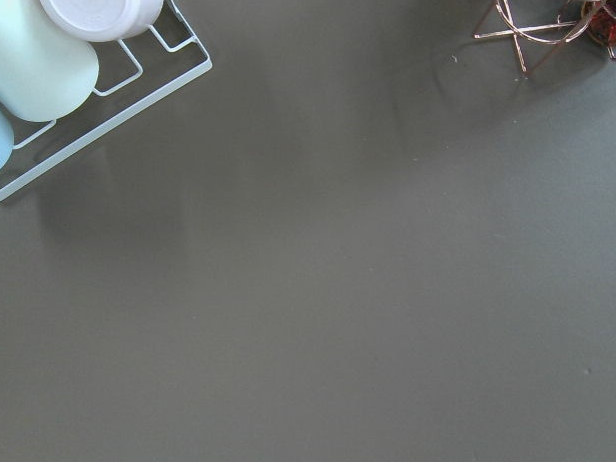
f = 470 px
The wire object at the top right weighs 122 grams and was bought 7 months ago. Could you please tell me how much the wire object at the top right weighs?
122 grams
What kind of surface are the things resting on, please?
A smooth grey surface
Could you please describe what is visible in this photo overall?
A mostly empty, smooth grey surface fills the view. In the top left corner, part of a white wire rack holds rounded white and pale blue items. At the top right edge there is part of a copper-coloured wire object with something red beside it.
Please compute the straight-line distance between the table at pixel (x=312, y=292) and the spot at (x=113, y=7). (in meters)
About 0.252 m
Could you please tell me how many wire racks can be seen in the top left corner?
There is one wire rack there.
